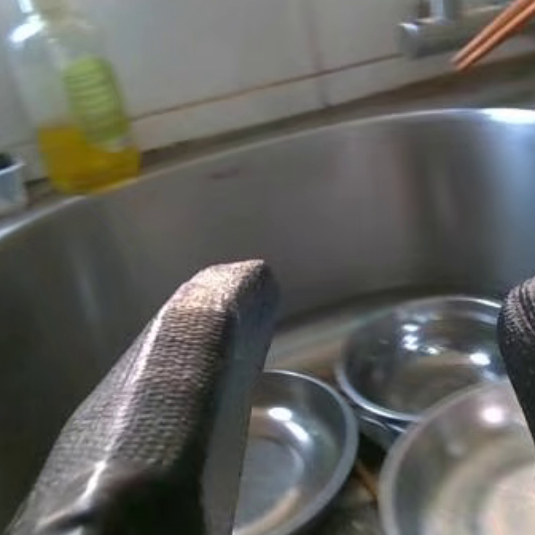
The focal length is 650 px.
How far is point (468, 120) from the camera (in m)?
0.53
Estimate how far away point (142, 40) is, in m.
0.53
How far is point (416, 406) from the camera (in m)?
0.47
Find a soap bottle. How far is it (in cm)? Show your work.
Position in the image: (66, 82)
Opposite edges: (13, 71), (99, 41)
Size in pixels = sqrt((99 - 13)**2 + (71 - 41)**2) = 91 px
Physical size ~ 6.3 cm
Depth = focal length * physical size / size in pixels = 650 * 6.3 / 91 = 45.0 cm
